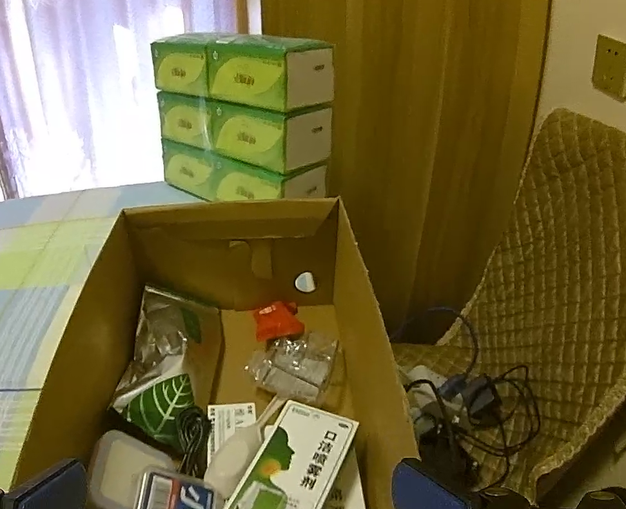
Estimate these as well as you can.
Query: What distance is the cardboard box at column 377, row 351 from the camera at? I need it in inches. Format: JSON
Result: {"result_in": 12.4}
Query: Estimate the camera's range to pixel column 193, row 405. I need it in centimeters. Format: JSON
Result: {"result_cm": 35.6}
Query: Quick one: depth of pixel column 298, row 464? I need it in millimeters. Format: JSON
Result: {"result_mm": 292}
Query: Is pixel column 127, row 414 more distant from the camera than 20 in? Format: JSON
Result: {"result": false}
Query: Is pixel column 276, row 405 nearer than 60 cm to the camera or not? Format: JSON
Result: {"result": true}
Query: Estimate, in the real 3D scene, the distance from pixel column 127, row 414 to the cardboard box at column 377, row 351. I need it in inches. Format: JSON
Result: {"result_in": 7.5}
